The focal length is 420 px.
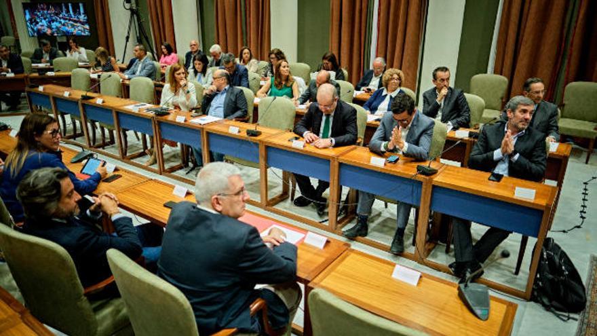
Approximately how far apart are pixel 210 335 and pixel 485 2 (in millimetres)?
5908

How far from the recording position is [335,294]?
1.64 metres

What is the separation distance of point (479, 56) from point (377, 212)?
3.62 meters

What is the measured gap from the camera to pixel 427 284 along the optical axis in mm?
1706

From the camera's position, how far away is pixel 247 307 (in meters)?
1.61

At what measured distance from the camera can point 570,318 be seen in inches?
95.2

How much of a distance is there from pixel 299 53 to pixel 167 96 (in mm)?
3596

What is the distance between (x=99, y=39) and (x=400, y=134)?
990 cm

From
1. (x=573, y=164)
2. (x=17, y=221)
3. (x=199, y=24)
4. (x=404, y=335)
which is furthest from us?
(x=199, y=24)

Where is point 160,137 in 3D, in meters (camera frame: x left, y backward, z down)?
(1.41, -4.30, -0.31)

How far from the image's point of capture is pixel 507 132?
2777mm

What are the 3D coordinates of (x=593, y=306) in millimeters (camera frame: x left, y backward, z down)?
(-1759, -2502, 824)

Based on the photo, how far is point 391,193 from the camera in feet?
9.50

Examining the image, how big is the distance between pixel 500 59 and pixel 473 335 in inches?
206

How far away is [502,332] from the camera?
1446mm

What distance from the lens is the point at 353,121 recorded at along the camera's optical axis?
11.4 feet

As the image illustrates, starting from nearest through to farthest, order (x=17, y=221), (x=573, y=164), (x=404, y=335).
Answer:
(x=404, y=335) < (x=17, y=221) < (x=573, y=164)

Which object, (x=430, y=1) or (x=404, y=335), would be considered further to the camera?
(x=430, y=1)

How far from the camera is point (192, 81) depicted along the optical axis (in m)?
4.96

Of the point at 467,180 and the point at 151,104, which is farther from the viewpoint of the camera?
the point at 151,104

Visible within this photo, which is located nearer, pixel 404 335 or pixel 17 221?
pixel 404 335

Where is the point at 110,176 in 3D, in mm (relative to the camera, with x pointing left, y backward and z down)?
(1255, -2801, 59)

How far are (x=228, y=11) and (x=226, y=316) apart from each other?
7525mm
